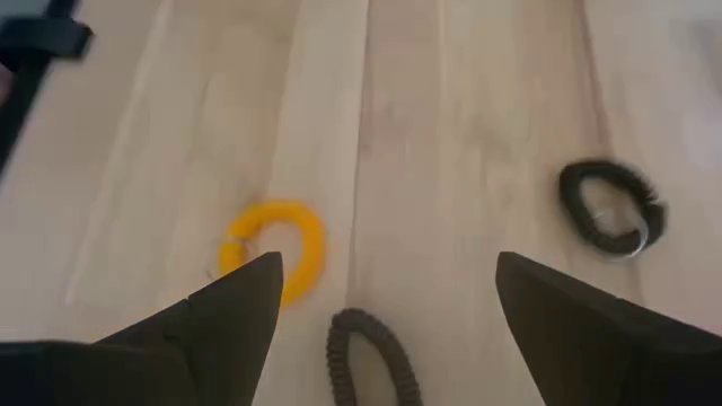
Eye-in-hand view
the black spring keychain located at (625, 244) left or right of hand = right
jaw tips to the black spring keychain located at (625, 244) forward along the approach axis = 2.5 in
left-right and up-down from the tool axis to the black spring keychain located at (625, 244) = right: 4.7 in / down: 0.9 in
